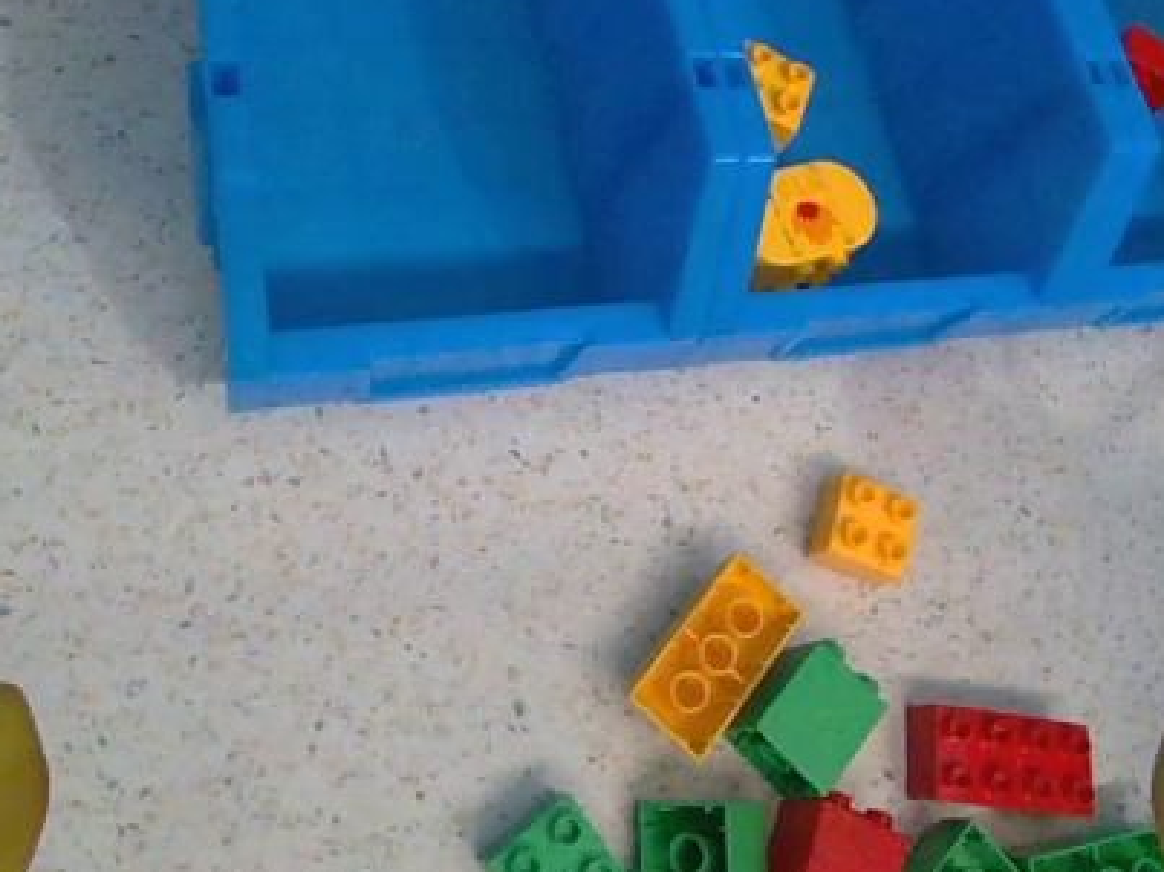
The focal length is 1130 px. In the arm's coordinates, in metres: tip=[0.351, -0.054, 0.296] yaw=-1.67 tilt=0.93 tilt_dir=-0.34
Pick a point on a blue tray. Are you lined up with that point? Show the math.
Blue tray: pixel (411, 347)
Spot straight below the gripper: (312, 812)
Gap right in the picture ~ 0.012 m
Gap up in the picture ~ 0.133 m
Picture right, in the arm's axes = (cos(yaw), sin(yaw)) = (cos(-1.67), sin(-1.67)) = (-0.099, -0.995)
Picture up, in the arm's axes = (-sin(yaw), cos(yaw)) = (0.995, -0.099)
Move = gap right * picture right + gap up * picture up = 0.012 * (-0.099, -0.995) + 0.133 * (0.995, -0.099) = (0.131, -0.025) m
Goal = tip + move = (0.351, -0.054) + (0.131, -0.025) = (0.482, -0.079) m
Length of the move = sqrt(0.131**2 + (-0.025)**2) = 0.133 m
Lined up (within 0.02 m)? 0.133 >= 0.02, so no
